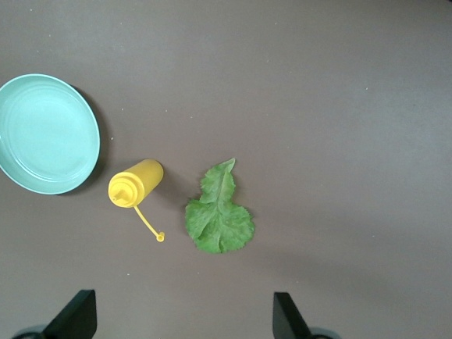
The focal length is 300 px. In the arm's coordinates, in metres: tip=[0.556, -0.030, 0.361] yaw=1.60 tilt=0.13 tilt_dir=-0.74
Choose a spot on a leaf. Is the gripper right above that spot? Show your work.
Leaf: at (219, 226)
Spot straight below the gripper: (217, 180)
Gap right in the image ≈ 0.003 m
Gap up in the image ≈ -0.081 m
Image right, in the arm's axes = (cos(yaw), sin(yaw)) = (cos(1.60), sin(1.60)) = (-0.029, 1.000)
Image up, in the arm's axes = (-sin(yaw), cos(yaw)) = (-1.000, -0.029)
Move = gap right × image right + gap up × image up = 0.003 × (-0.029, 1.000) + (-0.081) × (-1.000, -0.029) = (0.081, 0.005) m
Goal = tip + move = (0.556, -0.030) + (0.081, 0.005) = (0.637, -0.025) m
Distance to move = √(0.081² + 0.005²) = 0.081 m
Lined up (within 0.02 m)? 0.081 ≥ 0.02, so no
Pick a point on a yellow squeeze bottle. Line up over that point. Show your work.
Yellow squeeze bottle: at (129, 187)
Spot straight below the gripper: (217, 180)
Gap right in the image ≈ -0.103 m
Gap up in the image ≈ 0.017 m, after correcting for the viewing angle (in raw pixels, the point is below the landing spot)
Image right, in the arm's axes = (cos(yaw), sin(yaw)) = (cos(1.60), sin(1.60)) = (-0.029, 1.000)
Image up, in the arm's axes = (-sin(yaw), cos(yaw)) = (-1.000, -0.029)
Move = gap right × image right + gap up × image up = -0.103 × (-0.029, 1.000) + 0.017 × (-1.000, -0.029) = (-0.014, -0.103) m
Goal = tip + move = (0.556, -0.030) + (-0.014, -0.103) = (0.542, -0.133) m
Distance to move = √((-0.014)² + (-0.103)²) = 0.104 m
Lined up already (within 0.02 m)? 0.104 ≥ 0.02, so no
